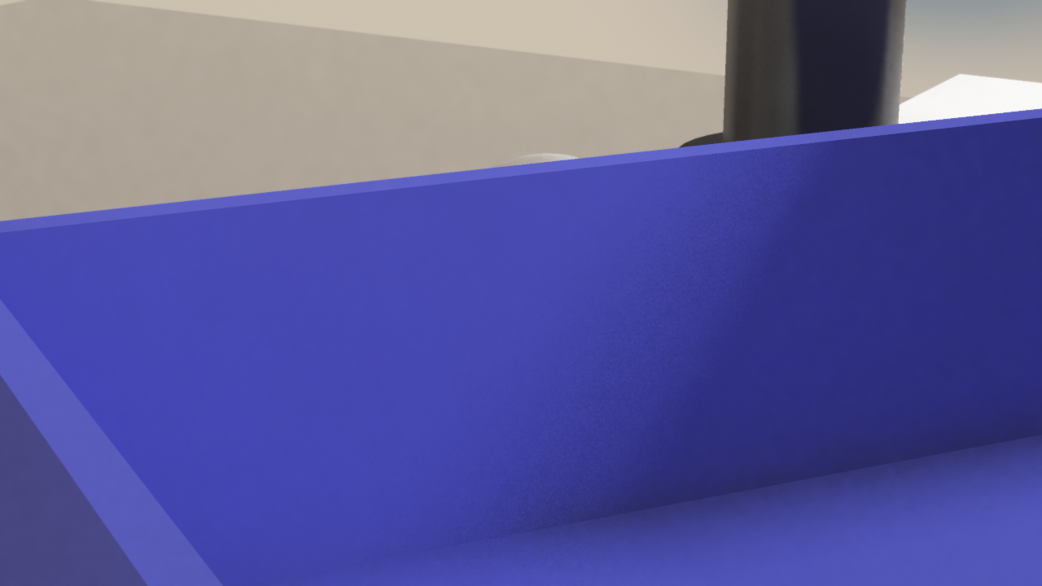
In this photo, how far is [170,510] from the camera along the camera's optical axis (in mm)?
373

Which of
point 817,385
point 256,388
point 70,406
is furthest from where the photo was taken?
point 817,385

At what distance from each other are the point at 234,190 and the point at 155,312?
153.68 inches

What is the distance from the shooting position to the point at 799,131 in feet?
1.779

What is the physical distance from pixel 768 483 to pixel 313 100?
4673mm

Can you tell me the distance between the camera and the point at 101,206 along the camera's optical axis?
13.442 ft

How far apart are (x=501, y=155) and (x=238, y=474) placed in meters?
4.162

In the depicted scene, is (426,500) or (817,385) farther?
(817,385)

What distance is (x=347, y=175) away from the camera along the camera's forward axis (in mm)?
4345

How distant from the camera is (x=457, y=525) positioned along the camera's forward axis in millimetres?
400

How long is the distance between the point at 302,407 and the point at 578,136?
434.1 cm

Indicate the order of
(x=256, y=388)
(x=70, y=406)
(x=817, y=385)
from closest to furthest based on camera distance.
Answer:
(x=70, y=406) < (x=256, y=388) < (x=817, y=385)

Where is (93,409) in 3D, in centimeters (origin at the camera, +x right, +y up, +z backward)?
(-7.4, -2.0, -36.1)

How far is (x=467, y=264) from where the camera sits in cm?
38.5

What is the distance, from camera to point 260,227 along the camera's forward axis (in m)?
0.365

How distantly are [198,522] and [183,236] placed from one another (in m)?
0.054

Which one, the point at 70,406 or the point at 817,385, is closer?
the point at 70,406

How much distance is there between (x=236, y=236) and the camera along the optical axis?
36.4 centimetres

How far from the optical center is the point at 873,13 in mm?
536

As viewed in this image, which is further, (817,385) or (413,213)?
(817,385)

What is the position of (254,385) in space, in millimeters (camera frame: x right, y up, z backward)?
(-48, -17, -373)

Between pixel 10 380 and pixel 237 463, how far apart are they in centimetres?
10.2

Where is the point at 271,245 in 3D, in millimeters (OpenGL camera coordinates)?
(-44, 8, -367)
